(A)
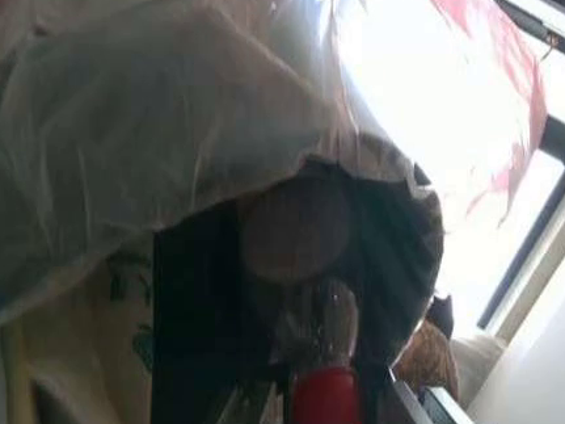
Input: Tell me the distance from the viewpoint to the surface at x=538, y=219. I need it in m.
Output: 2.90 m
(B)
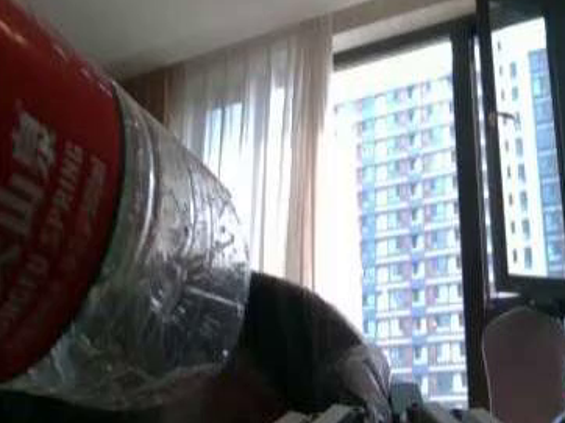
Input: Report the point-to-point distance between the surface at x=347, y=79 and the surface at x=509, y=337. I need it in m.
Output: 1.62 m
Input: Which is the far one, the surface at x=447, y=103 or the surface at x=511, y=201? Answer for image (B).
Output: the surface at x=447, y=103
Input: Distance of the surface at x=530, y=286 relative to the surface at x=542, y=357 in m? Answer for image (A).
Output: 0.46 m
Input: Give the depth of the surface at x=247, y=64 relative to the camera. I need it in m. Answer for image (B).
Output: 3.43 m
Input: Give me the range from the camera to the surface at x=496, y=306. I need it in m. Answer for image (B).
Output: 2.48 m
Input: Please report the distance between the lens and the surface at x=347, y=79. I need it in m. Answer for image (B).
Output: 3.26 m
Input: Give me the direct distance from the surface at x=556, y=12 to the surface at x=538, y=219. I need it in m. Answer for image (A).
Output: 1.05 m
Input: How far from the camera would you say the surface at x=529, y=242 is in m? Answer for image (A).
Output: 2.96 m
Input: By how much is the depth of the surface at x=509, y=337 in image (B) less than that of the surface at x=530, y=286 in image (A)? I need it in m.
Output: 0.67 m
